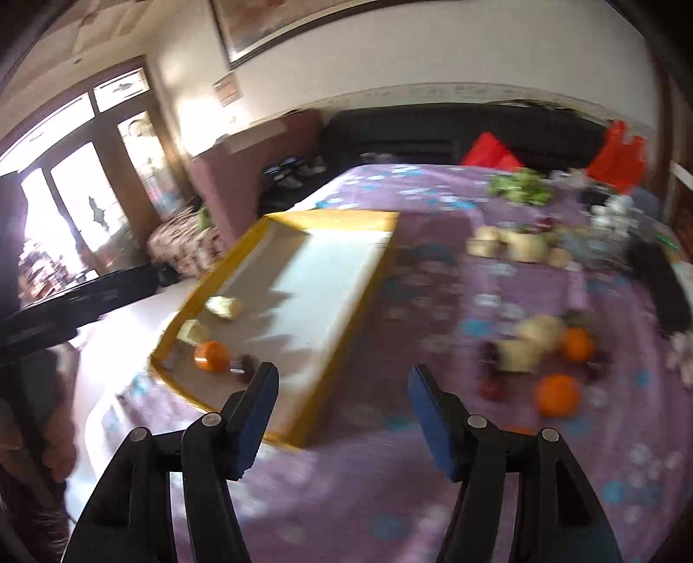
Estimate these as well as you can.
**Question:** For this image, determine the depth of the spot at column 345, row 97. I need it in centimetres. A rough figure will do. Write numbers in words.
**Answer:** One hundred thirty-eight centimetres

**Question:** Could you check which is nearer to the camera, the spot at column 463, row 399 or the spot at column 201, row 93?
**Answer:** The spot at column 463, row 399

**Question:** Tell me the distance from the viewpoint to the spot at column 508, row 496. I need it in centimetres. A rough figure will do. Write numbers in words.
**Answer:** Twelve centimetres

**Question:** Tell me the distance between the camera and the spot at column 206, row 376. I need it in centimetres. A rough figure will do. Write numbers in words.
**Answer:** Twenty-six centimetres

**Question:** Checking: how far is the spot at column 478, row 378 from my camera right now? I need it in centimetres. A rough figure will do. Write numbers in words.
**Answer:** Twenty centimetres

